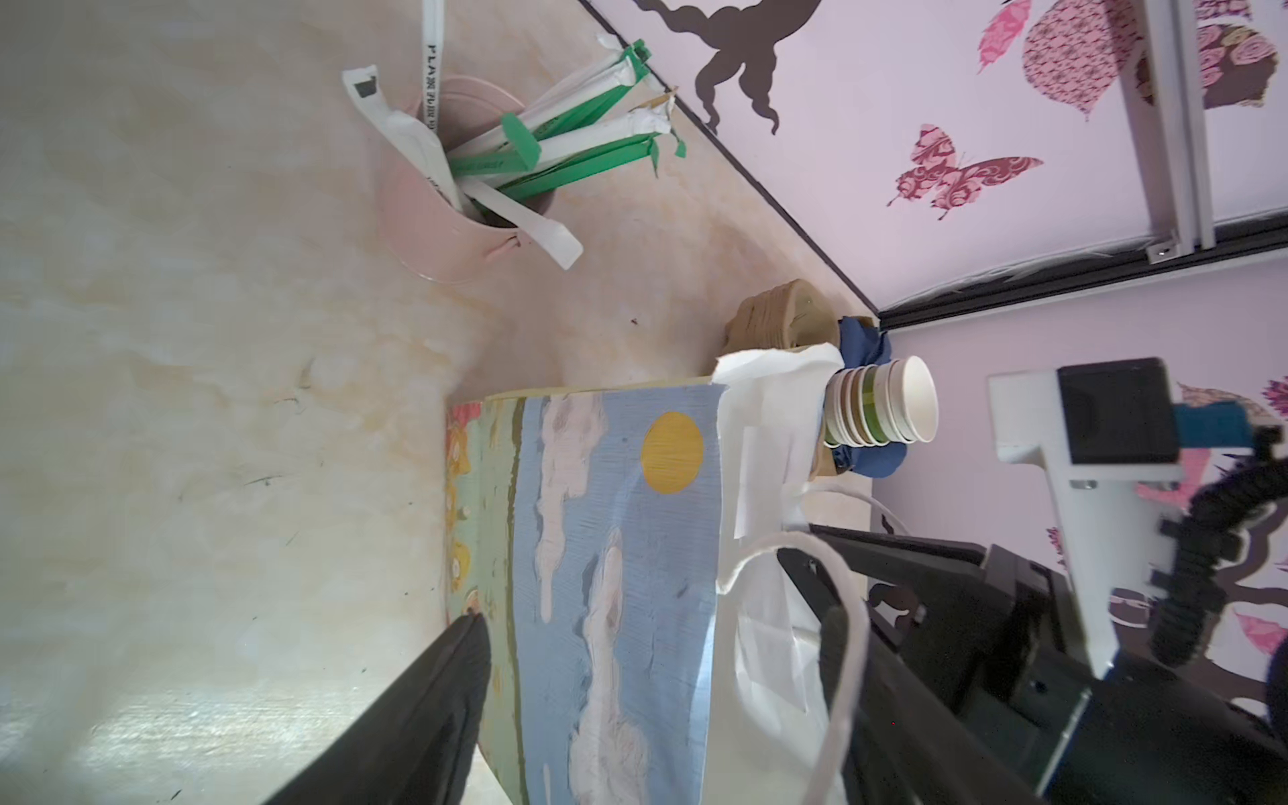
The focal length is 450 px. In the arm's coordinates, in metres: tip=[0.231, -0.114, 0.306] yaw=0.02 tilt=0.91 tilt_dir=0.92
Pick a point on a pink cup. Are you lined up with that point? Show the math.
Pink cup: at (445, 247)
Where the gripper would land if lowered vertically: (383, 529)
Offset right in the image: about 0.009 m
Offset up in the image: about 0.178 m
Image right, in the arm's axes = (cos(yaw), sin(yaw)) = (cos(0.02), sin(0.02)) = (1.000, 0.020)
Image up, in the arm's axes = (-sin(yaw), cos(yaw)) = (-0.020, 1.000)
Move = offset right * image right + offset up * image up = 0.009 * (1.000, 0.020) + 0.178 * (-0.020, 1.000) = (0.005, 0.178) m
Target = tip + move = (0.231, -0.114) + (0.005, 0.178) = (0.236, 0.064) m
Length of the move = sqrt(0.005^2 + 0.178^2) = 0.178 m
Lined up (within 0.02 m)? 0.178 >= 0.02, so no
